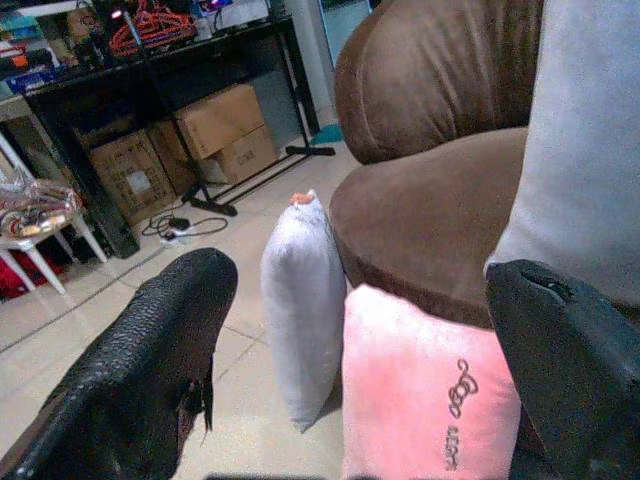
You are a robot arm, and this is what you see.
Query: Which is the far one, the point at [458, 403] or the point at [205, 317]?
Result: point at [458, 403]
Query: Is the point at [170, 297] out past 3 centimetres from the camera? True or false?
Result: True.
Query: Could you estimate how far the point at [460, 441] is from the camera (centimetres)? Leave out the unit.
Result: 45.4
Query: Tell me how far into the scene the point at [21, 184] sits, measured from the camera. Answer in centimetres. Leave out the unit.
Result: 147.2
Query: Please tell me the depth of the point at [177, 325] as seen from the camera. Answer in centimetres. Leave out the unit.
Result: 7.0
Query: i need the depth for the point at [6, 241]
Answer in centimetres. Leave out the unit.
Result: 151.6
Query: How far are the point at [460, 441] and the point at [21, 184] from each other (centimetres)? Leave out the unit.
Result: 166.7
